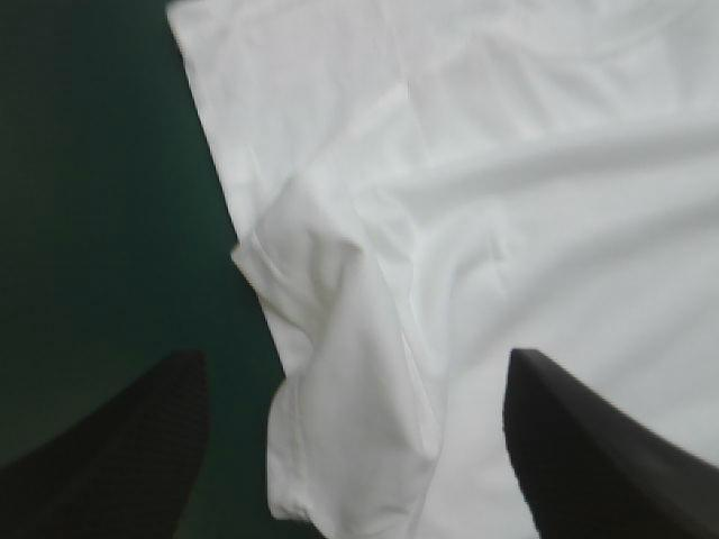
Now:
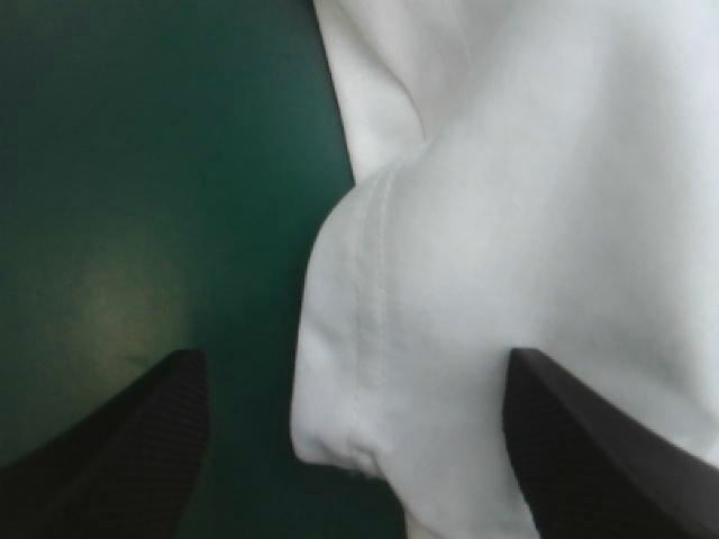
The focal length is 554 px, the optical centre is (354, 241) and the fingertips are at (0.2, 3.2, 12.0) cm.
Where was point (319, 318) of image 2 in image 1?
[274, 446]
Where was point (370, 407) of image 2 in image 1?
[301, 487]
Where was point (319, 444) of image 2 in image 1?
[281, 508]
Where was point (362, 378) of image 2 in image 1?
[296, 474]
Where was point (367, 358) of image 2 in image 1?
[298, 463]
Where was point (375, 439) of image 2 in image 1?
[305, 503]
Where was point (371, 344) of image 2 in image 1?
[298, 455]
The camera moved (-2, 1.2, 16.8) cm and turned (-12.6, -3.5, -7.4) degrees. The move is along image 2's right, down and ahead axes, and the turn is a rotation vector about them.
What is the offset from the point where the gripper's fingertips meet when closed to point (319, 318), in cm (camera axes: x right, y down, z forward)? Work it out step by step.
Same point in image 1: (274, 446)
Lens distortion: small, but there's too little parallax to triangulate reliably
Depth ≈ 13.4 cm
Right of the camera = (x - centre x) · depth / focal length = (319 - 354) · 13.4 / 554 = -0.8 cm
Down from the camera = (y - centre y) · depth / focal length = (318 - 241) · 13.4 / 554 = 1.9 cm
Offset = (right, down, depth) - fingertips = (-0.8, 1.9, 13.4) - (0.2, 3.2, 12.0) = (-1.0, -1.3, 1.4) cm
Between the fingers? no
